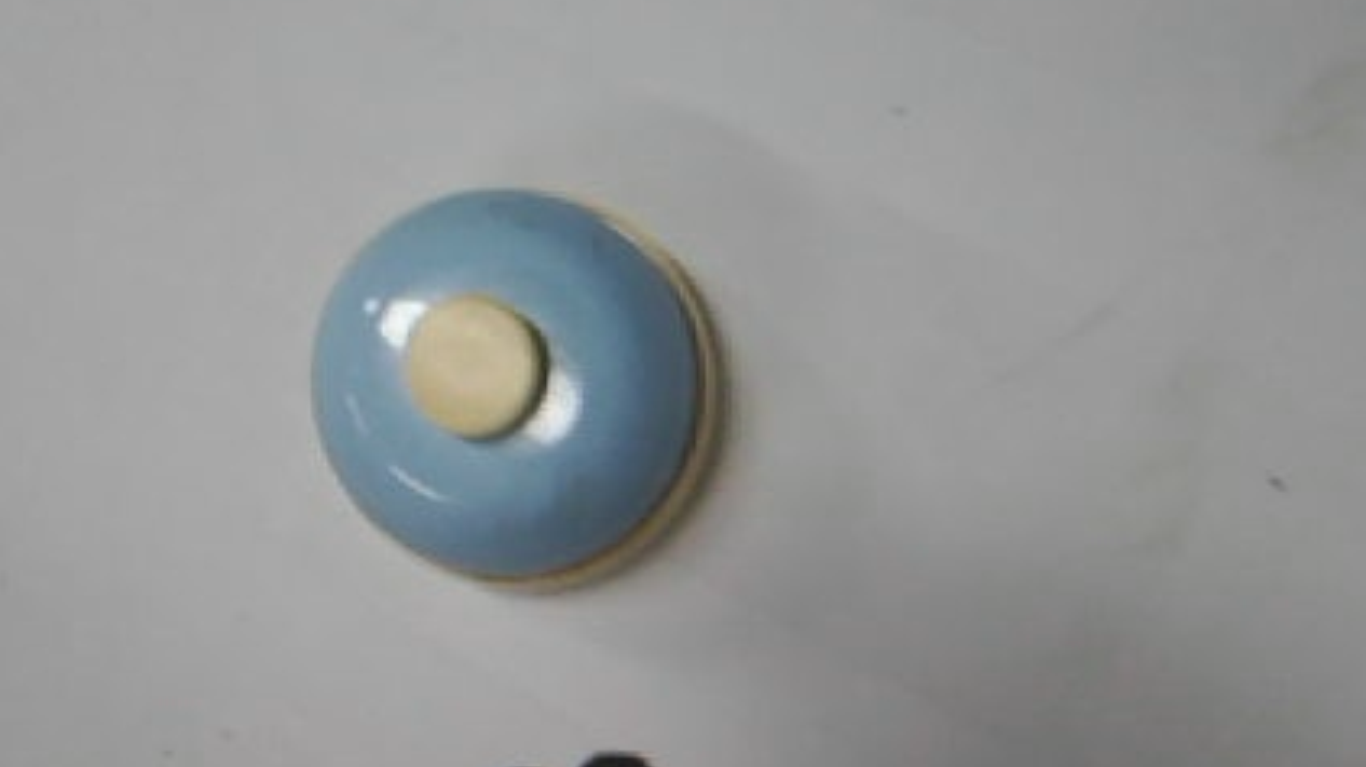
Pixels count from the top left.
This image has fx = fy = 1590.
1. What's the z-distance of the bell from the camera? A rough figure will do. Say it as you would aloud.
Nine inches.
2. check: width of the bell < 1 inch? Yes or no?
No.
